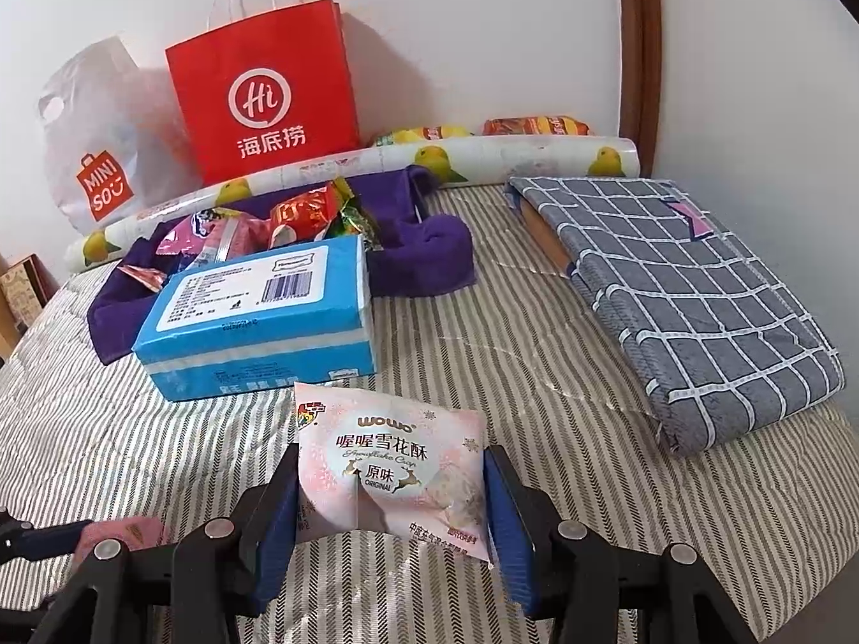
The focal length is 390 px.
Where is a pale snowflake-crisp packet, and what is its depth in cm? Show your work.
Position in the image: (389, 461)
Opposite edges: (300, 461), (483, 481)
Size in the image = √((483 − 300)² + (481 − 461)²) = 184 px
Physical size ≈ 5.0 cm
Depth = focal length × physical size / size in the image = 390 × 5.0 / 184 = 10.6 cm
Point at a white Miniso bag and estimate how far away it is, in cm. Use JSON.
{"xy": [102, 149], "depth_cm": 37.3}
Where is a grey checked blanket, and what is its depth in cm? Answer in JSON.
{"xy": [689, 296], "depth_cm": 23.3}
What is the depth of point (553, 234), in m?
0.32
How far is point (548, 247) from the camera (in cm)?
32.7
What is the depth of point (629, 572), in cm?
6.3
